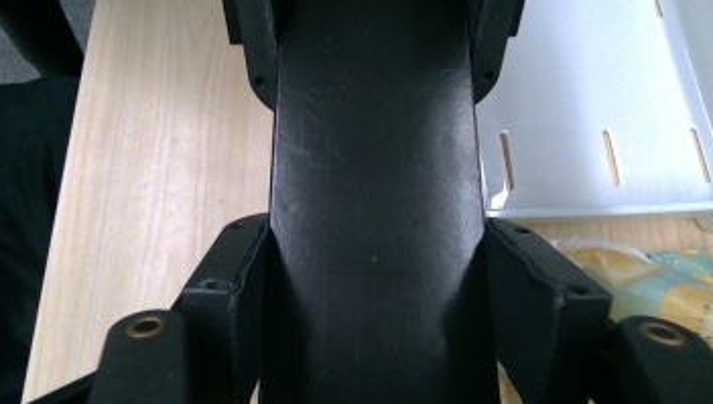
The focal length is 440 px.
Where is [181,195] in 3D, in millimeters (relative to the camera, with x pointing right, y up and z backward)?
(-100, 3, -248)

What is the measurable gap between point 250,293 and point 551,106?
0.259m

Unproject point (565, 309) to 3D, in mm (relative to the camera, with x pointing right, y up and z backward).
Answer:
(31, -16, -67)

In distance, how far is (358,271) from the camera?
8.4 cm

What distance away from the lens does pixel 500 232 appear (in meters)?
0.088

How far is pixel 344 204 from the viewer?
0.287 feet

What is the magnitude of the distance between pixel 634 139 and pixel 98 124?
32.4 cm

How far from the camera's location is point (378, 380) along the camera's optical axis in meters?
0.079

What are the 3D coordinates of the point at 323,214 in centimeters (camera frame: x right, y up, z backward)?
(-0.7, -0.2, -8.7)

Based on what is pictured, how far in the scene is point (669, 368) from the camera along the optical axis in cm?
5.8

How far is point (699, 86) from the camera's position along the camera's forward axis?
0.291 m

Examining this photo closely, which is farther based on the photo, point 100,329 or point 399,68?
point 100,329

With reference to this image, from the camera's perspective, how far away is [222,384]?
6.8 centimetres

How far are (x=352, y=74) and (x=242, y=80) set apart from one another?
0.647 ft

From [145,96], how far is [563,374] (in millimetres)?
269

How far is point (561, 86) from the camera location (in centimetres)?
28.6

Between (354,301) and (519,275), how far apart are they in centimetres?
3.0

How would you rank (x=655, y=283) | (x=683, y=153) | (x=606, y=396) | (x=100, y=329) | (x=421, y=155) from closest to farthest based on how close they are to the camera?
(x=606, y=396) < (x=421, y=155) < (x=655, y=283) < (x=100, y=329) < (x=683, y=153)

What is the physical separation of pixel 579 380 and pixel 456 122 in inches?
2.06

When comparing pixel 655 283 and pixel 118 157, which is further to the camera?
pixel 118 157

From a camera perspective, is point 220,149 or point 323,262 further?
point 220,149

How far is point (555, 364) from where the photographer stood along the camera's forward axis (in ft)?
0.231

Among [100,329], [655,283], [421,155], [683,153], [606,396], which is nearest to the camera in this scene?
[606,396]
